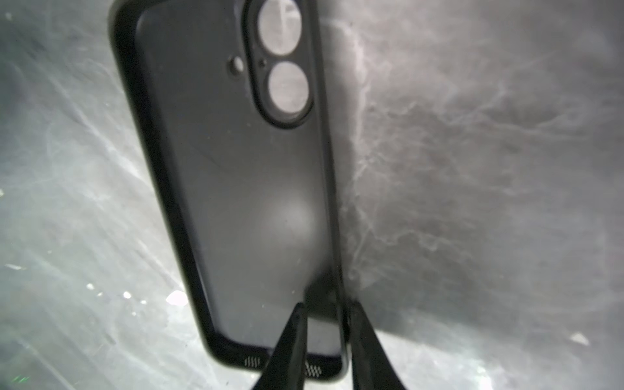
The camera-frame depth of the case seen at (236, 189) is nine centimetres.
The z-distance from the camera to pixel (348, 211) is eight centimetres.
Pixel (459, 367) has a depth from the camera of nine centimetres.
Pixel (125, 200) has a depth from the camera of eleven centimetres.
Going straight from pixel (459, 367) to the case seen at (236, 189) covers twelve centimetres.
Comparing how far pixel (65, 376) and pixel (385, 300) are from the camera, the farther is pixel (65, 376).
